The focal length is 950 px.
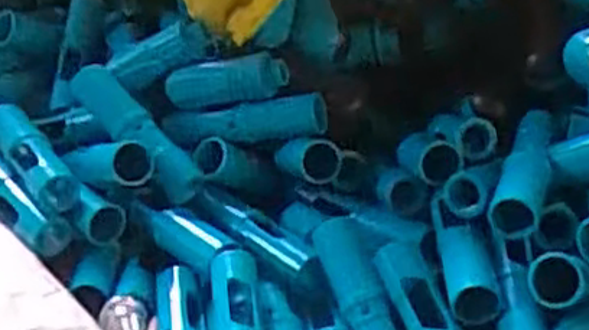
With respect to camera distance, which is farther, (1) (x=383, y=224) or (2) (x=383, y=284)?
(1) (x=383, y=224)

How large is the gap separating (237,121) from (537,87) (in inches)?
8.48

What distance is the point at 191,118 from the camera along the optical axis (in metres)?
0.70

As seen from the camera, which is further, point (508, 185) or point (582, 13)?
point (582, 13)

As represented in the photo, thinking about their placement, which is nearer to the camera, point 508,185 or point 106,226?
point 508,185

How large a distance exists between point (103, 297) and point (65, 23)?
0.31 metres

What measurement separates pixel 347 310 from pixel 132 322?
13.2cm

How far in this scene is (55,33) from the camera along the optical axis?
2.636ft

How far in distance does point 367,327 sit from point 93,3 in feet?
1.37

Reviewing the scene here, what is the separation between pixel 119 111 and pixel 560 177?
0.31 meters

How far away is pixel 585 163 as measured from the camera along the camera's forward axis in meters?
0.60

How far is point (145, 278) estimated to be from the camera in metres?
0.64

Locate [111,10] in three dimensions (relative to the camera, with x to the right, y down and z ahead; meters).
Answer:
(-0.162, -0.137, 0.841)

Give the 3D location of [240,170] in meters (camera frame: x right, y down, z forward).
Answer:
(-0.038, 0.004, 0.679)

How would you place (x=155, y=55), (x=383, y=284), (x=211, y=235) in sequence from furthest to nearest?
(x=155, y=55) > (x=211, y=235) > (x=383, y=284)

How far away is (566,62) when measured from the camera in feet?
2.04

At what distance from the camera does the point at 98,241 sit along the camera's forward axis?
2.138 ft

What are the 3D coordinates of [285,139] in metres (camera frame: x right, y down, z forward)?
(-0.007, -0.019, 0.680)

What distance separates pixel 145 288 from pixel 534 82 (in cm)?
30.0

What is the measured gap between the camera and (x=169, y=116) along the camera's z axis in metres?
0.71

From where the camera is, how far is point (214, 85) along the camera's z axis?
0.69 metres

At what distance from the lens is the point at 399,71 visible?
73.4cm

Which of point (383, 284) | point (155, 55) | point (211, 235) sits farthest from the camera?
point (155, 55)
